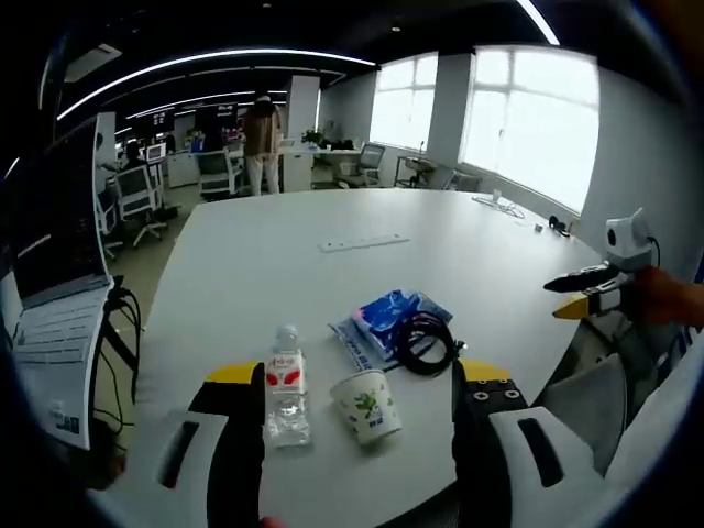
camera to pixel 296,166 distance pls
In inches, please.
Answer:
115.4 in
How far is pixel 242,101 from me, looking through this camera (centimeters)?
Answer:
473.1 cm
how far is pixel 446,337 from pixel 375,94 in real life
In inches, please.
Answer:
204.2 in
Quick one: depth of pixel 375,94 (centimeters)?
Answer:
399.7 cm
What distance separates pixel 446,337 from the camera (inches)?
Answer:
14.3 in
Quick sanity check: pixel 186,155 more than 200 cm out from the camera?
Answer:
yep
